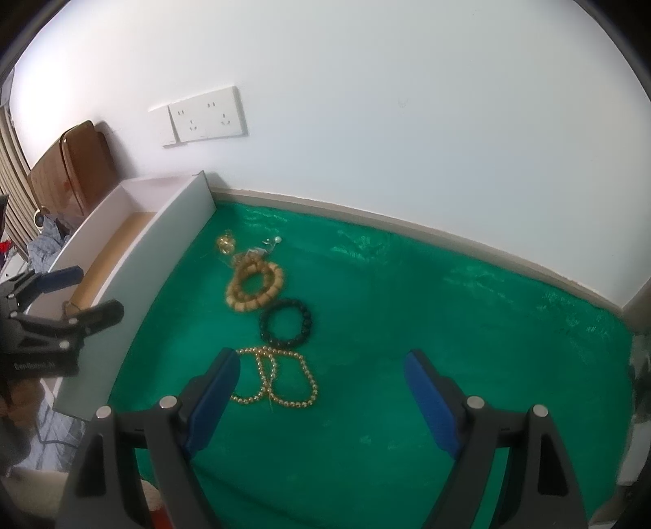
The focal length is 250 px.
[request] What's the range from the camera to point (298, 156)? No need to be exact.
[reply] 36 cm
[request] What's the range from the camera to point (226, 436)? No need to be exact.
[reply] 24 cm
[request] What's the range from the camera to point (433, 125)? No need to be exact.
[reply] 25 cm
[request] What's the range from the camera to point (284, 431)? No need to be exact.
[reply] 25 cm
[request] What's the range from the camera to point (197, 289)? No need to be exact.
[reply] 37 cm
